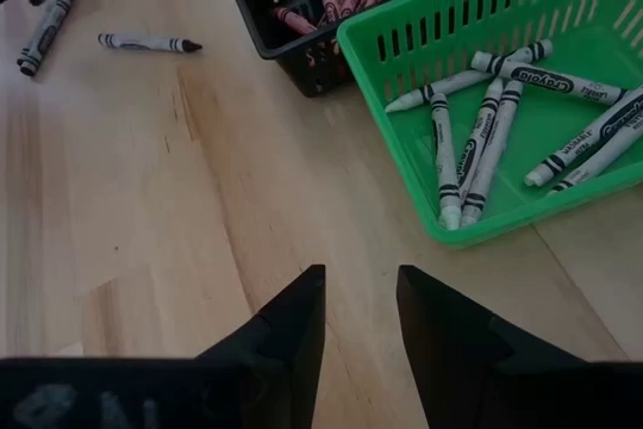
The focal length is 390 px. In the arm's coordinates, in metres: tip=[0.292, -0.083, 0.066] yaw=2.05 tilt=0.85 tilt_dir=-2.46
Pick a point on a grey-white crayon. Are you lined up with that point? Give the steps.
Grey-white crayon: pixel (559, 82)
Spot straight below the gripper: (390, 333)
Error right in the image ≈ 0.092 m
Error up in the image ≈ 0.111 m
Image right, in the arm's axes = (cos(yaw), sin(yaw)) = (cos(2.05), sin(2.05)) = (-0.461, 0.887)
Image up, in the arm's axes = (-sin(yaw), cos(yaw)) = (-0.887, -0.461)
Move = error right · image right + error up · image up = 0.092 · (-0.461, 0.887) + 0.111 · (-0.887, -0.461) = (-0.141, 0.030) m
Goal = tip + move = (0.292, -0.083) + (-0.141, 0.030) = (0.151, -0.053) m
Length of the move = √((-0.141)² + 0.030²) = 0.144 m
Lined up (within 0.02 m)? 0.144 ≥ 0.02, so no
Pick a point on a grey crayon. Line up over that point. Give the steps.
Grey crayon: pixel (119, 41)
Spot straight below the gripper: (390, 333)
Error right in the image ≈ -0.185 m
Error up in the image ≈ 0.218 m
Image right, in the arm's axes = (cos(yaw), sin(yaw)) = (cos(2.05), sin(2.05)) = (-0.461, 0.887)
Image up, in the arm's axes = (-sin(yaw), cos(yaw)) = (-0.887, -0.461)
Move = error right · image right + error up · image up = -0.185 · (-0.461, 0.887) + 0.218 · (-0.887, -0.461) = (-0.108, -0.265) m
Goal = tip + move = (0.292, -0.083) + (-0.108, -0.265) = (0.184, -0.348) m
Length of the move = √((-0.108)² + (-0.265)²) = 0.286 m
Lined up to begin with (within 0.02 m)? 0.286 ≥ 0.02, so no
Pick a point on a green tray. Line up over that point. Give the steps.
Green tray: pixel (617, 37)
Spot straight below the gripper: (390, 333)
Error right in the image ≈ 0.128 m
Error up in the image ≈ 0.140 m
Image right, in the arm's axes = (cos(yaw), sin(yaw)) = (cos(2.05), sin(2.05)) = (-0.461, 0.887)
Image up, in the arm's axes = (-sin(yaw), cos(yaw)) = (-0.887, -0.461)
Move = error right · image right + error up · image up = 0.128 · (-0.461, 0.887) + 0.140 · (-0.887, -0.461) = (-0.183, 0.049) m
Goal = tip + move = (0.292, -0.083) + (-0.183, 0.049) = (0.109, -0.034) m
Length of the move = √((-0.183)² + 0.049²) = 0.189 m
Lined up to begin with (within 0.02 m)? 0.189 ≥ 0.02, so no
